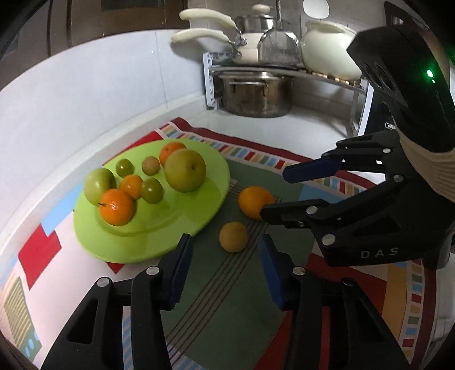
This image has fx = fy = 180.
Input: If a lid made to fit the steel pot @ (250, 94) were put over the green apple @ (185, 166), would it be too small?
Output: no
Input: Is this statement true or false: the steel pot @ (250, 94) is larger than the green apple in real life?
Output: true
